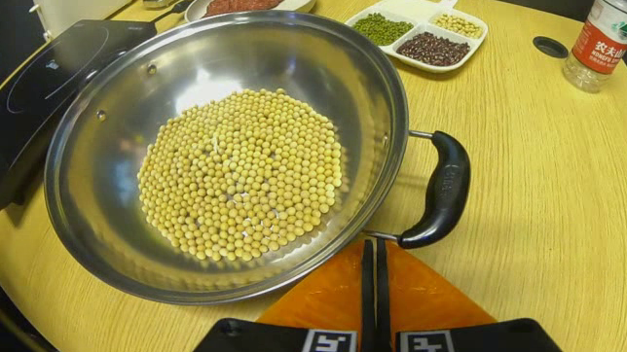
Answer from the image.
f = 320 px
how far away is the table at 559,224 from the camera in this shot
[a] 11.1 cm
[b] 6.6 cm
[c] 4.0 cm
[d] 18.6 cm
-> d
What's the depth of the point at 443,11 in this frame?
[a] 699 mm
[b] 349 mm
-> b
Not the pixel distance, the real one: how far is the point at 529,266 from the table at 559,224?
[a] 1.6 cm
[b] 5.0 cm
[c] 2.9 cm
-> b
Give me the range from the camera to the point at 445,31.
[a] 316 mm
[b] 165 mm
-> a
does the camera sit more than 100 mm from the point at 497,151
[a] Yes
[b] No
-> a
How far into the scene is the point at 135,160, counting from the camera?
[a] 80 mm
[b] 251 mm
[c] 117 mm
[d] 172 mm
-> b
